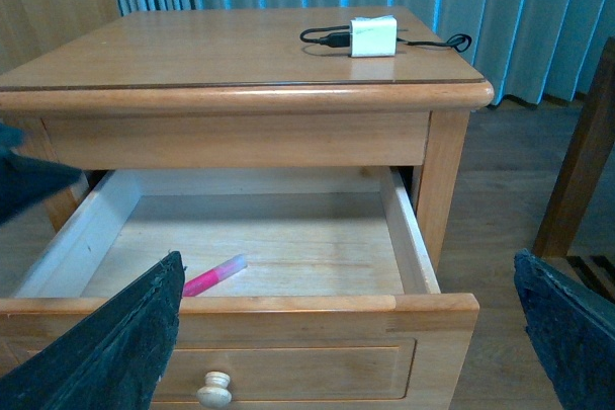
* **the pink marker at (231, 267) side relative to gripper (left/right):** Left
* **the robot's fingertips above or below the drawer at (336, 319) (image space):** Above
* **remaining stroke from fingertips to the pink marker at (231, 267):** 24.8cm
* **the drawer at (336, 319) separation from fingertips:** 18.5cm
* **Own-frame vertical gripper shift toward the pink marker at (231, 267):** Down
